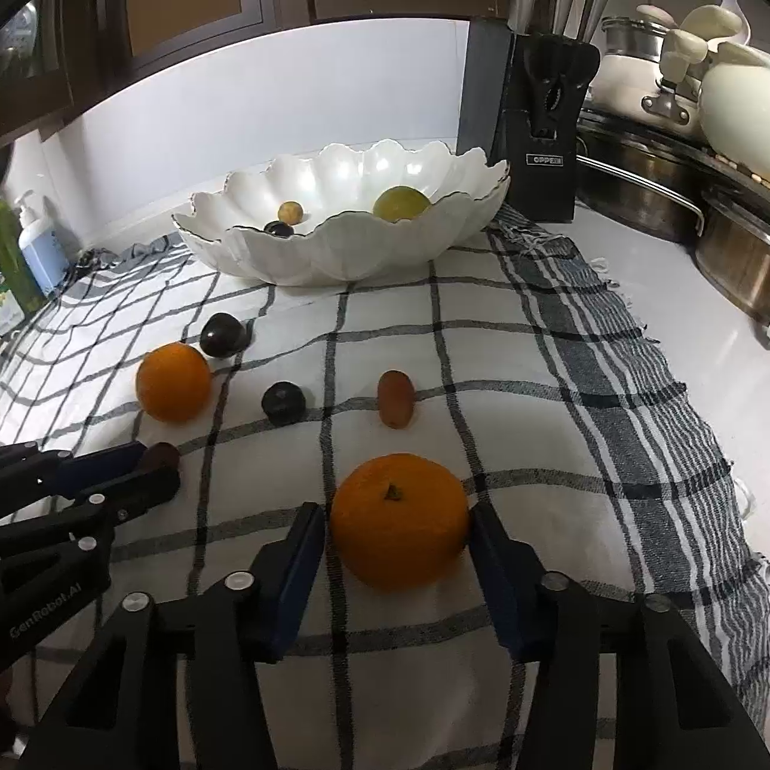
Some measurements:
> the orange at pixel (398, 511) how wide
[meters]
0.043 meters
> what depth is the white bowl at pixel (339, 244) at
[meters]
0.187 meters
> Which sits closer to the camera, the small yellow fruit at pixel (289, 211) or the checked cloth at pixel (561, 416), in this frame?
the checked cloth
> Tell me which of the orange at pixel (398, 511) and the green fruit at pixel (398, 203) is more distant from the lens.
the green fruit
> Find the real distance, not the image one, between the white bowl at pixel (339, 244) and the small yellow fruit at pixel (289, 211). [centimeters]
18.3 centimeters
